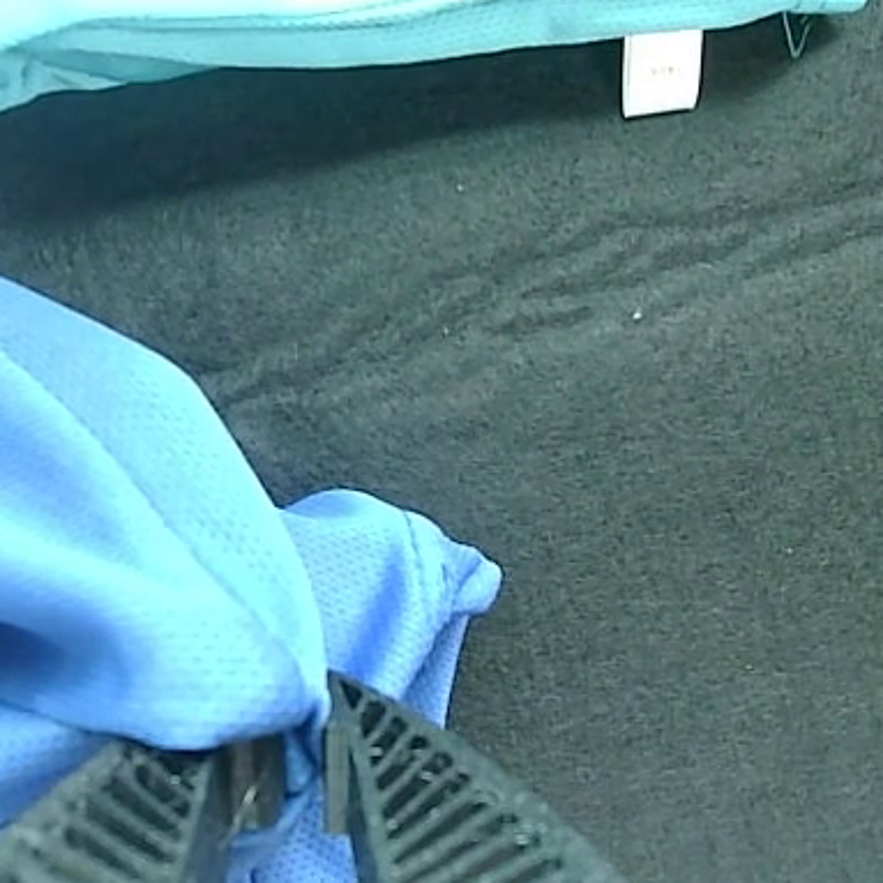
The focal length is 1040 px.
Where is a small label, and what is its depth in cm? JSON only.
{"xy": [662, 65], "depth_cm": 19.0}
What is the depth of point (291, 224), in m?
0.189
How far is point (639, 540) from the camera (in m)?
0.187
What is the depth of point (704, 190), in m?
0.193
